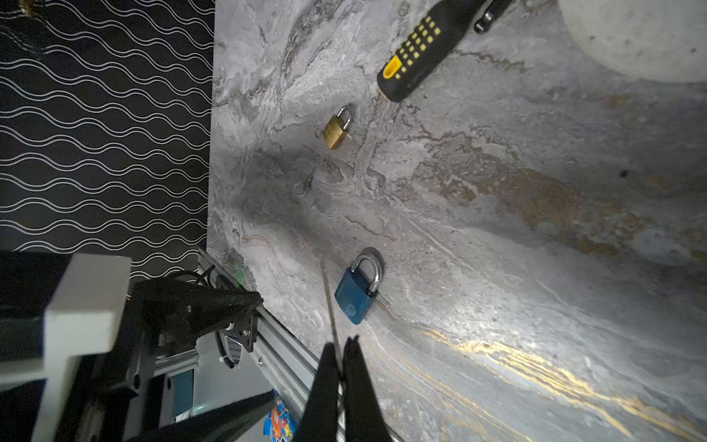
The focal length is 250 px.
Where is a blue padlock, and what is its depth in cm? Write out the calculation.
Location: (357, 292)
Edge pixels: (341, 278), (376, 296)
Span in the image = √((376 - 341)² + (296 - 278)²) = 39 px
Real span ≈ 3.7 cm
Depth = focal length · real span / span in the image = 250 · 3.7 / 39 = 23.7 cm
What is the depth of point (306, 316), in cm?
31.1
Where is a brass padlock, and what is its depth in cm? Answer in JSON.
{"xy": [335, 131], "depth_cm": 25.4}
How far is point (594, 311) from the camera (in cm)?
12.3
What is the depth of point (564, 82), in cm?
13.1
